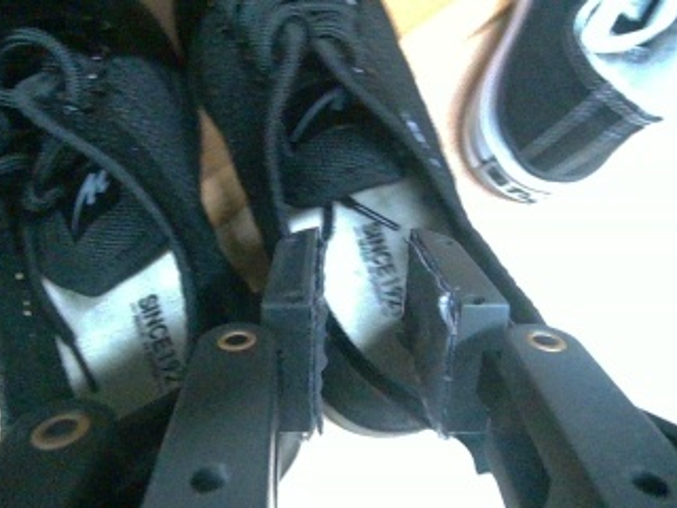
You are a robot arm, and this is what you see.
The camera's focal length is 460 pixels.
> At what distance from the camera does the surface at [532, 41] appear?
20.2 centimetres
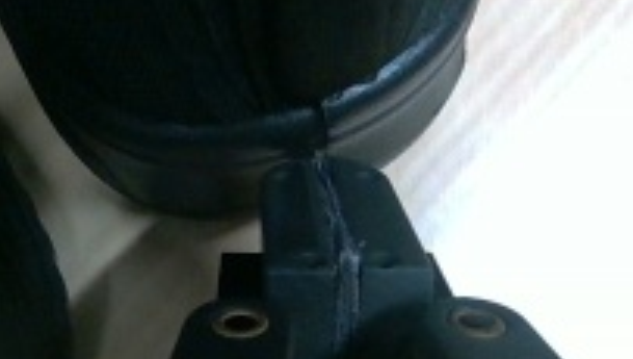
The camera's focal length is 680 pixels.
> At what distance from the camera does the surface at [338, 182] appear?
9.5 centimetres
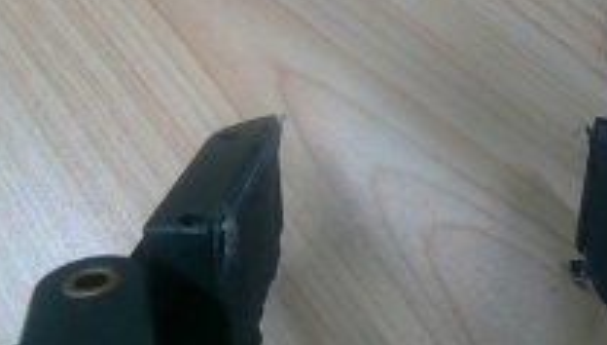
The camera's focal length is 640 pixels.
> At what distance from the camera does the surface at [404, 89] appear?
12.4 centimetres
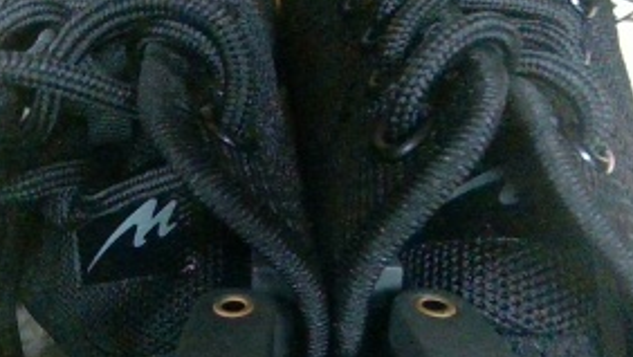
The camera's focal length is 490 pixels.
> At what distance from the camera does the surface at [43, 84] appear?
7.9 centimetres
